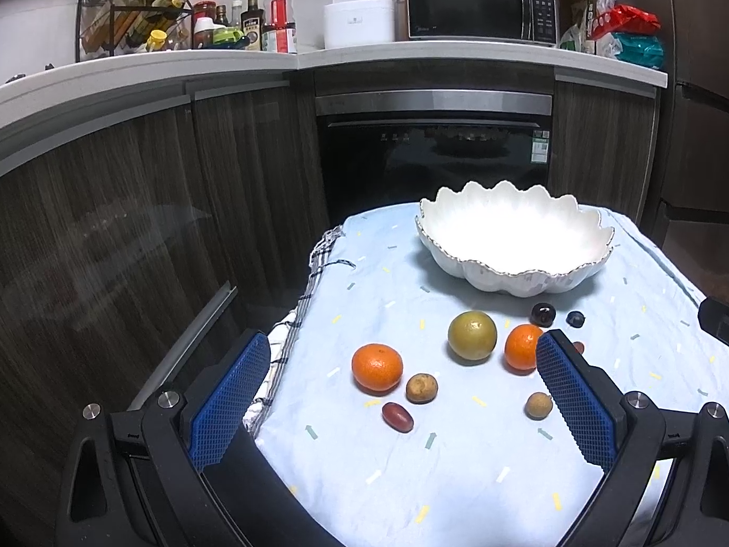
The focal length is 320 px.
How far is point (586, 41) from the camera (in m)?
0.80
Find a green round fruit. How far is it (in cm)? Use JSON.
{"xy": [472, 335], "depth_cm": 27.4}
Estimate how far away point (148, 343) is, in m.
0.30
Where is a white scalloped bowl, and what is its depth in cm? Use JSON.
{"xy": [515, 236], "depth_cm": 49.2}
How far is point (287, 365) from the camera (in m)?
0.28
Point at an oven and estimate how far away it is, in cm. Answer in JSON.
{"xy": [433, 155], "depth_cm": 75.9}
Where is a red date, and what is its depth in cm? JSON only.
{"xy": [397, 416], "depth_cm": 22.6}
